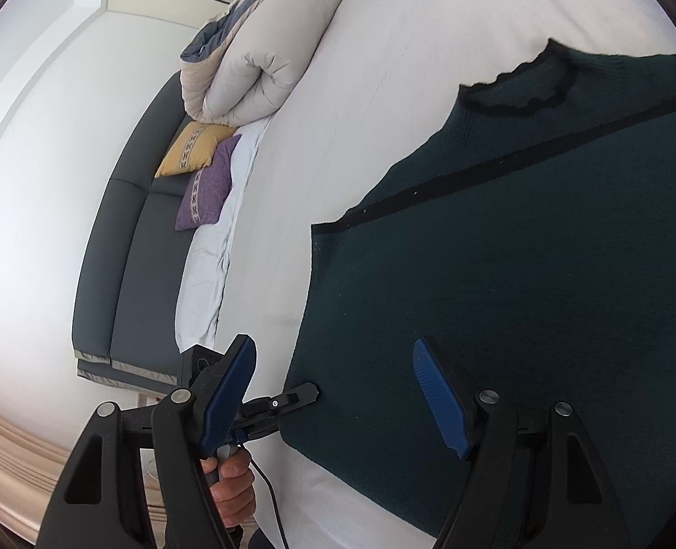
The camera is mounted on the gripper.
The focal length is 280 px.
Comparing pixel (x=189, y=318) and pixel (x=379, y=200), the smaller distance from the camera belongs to pixel (x=379, y=200).
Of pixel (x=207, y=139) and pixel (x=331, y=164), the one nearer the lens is pixel (x=331, y=164).
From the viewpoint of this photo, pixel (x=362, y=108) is 14.1 in away.
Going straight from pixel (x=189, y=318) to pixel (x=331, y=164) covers 37.2 in.
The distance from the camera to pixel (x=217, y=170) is 43.0 in.
